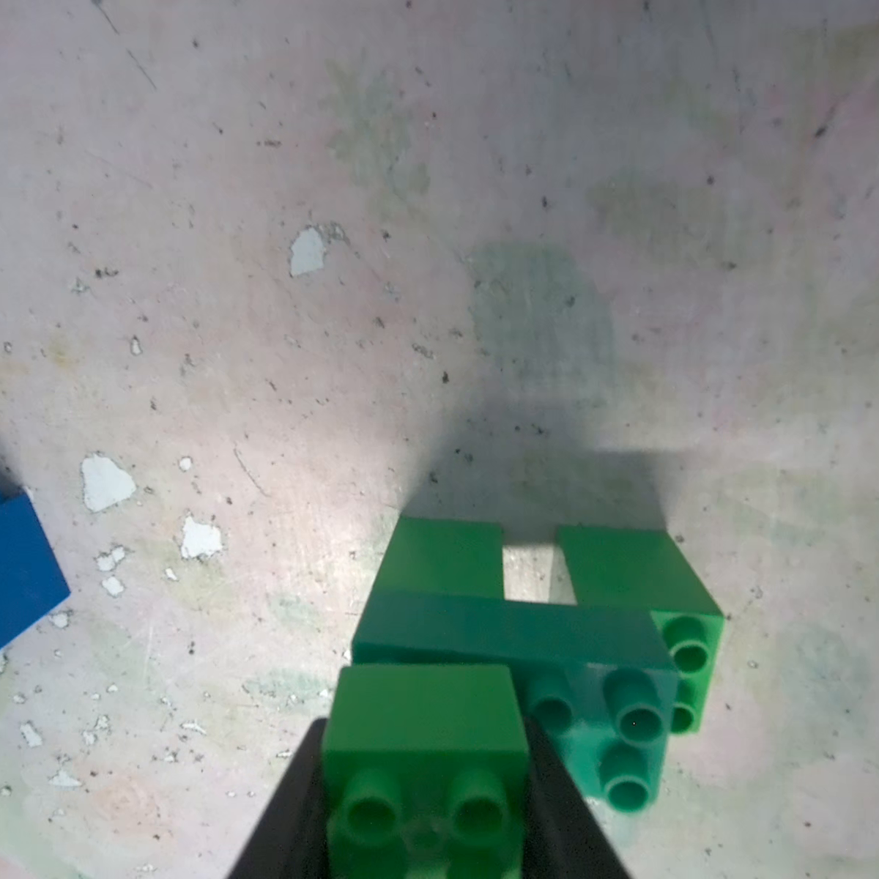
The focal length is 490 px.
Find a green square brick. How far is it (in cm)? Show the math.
Location: (423, 734)
Opposite edges: (322, 771), (527, 771)
Span in the image = 527 - 322 = 205 px
True span ≈ 2.9 cm
Distance from the camera = focal length × true span / span in the image = 490 × 2.9 / 205 = 6.9 cm
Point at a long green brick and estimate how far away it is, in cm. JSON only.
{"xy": [628, 569], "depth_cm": 12.7}
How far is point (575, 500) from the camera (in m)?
0.144
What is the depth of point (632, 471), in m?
0.139
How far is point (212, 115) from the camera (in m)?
0.126
